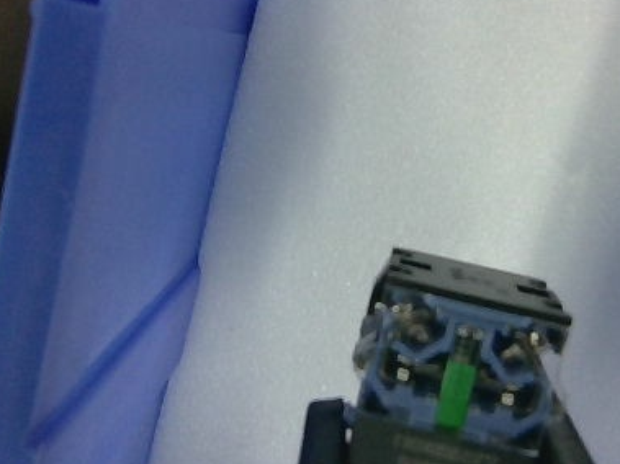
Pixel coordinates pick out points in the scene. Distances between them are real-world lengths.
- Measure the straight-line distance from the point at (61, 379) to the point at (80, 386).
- About 1.4 centimetres.
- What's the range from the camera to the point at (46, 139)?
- About 12.3 centimetres.
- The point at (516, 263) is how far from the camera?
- About 23.5 centimetres.
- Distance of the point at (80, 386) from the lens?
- About 16.0 centimetres.
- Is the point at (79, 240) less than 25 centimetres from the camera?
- Yes.
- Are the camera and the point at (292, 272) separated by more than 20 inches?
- No.
